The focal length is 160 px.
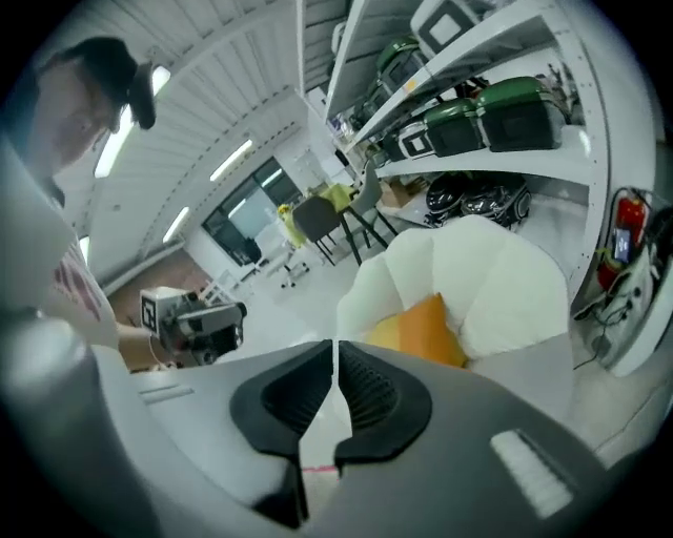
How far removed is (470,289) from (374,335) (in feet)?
1.405

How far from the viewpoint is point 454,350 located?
1.295 feet

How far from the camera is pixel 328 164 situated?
417.9 cm

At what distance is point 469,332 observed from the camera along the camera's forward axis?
15.07 inches

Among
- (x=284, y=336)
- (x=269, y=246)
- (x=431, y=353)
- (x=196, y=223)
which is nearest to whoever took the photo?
(x=431, y=353)

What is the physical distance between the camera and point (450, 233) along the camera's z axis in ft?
1.492

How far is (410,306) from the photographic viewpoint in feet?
2.065

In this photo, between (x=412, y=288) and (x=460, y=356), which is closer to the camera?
(x=460, y=356)

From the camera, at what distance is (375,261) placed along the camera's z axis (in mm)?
733

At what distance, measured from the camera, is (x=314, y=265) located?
7.604 feet

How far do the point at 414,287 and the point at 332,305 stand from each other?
3.012 feet

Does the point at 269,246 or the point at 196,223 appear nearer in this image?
the point at 269,246

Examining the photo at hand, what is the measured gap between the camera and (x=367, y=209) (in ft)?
3.424

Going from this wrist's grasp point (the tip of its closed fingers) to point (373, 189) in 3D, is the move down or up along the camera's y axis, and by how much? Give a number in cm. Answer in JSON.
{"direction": "up", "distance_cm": 55.9}

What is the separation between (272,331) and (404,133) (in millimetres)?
2241

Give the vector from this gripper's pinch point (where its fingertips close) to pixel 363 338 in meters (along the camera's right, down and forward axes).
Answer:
(0.123, 0.292, 0.564)

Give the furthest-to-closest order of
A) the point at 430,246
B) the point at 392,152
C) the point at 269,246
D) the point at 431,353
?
1. the point at 269,246
2. the point at 392,152
3. the point at 430,246
4. the point at 431,353

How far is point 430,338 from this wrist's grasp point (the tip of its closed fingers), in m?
0.456

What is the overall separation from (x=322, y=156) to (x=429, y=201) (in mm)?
4159

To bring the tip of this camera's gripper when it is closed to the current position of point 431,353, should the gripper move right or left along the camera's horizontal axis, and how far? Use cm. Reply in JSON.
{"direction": "right", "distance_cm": 28.1}

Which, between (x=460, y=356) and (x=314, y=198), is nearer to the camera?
(x=460, y=356)

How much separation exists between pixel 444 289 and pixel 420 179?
1718 millimetres

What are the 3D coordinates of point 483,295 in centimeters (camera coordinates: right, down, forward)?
(40.5, 9.3, 34.6)

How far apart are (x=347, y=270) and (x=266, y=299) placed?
5.450ft

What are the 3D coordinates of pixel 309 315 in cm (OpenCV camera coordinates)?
(-27.2, 52.0, 149.0)

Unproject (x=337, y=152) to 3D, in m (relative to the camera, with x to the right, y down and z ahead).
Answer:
(-0.018, -3.231, 4.139)

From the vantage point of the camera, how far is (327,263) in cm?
210.6
